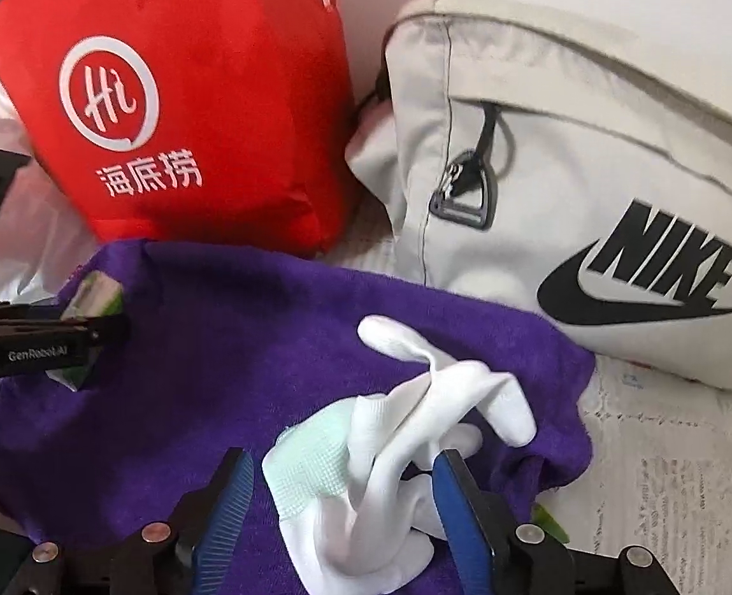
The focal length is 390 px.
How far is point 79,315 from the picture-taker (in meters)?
0.207

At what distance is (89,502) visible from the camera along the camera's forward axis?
0.162 meters

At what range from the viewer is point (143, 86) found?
173 mm

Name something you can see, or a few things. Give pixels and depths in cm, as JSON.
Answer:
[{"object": "white socks", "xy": [399, 465], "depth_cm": 12.5}]

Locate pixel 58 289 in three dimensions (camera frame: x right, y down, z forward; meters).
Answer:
(-0.289, -0.020, 0.289)

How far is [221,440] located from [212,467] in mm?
16

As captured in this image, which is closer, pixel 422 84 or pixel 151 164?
pixel 422 84

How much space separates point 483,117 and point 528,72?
1.33 inches

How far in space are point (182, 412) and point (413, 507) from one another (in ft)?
0.478

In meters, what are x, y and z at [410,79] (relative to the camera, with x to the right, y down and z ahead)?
(0.025, -0.118, 0.187)

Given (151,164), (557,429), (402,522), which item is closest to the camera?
(402,522)

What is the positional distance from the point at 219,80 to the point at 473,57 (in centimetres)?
12.6

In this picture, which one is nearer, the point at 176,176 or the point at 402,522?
the point at 402,522

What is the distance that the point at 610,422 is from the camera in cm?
18.1

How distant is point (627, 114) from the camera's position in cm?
14.1

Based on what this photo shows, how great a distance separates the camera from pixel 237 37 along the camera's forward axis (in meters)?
0.152

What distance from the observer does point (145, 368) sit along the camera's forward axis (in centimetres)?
22.4

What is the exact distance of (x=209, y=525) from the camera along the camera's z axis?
6.9 centimetres
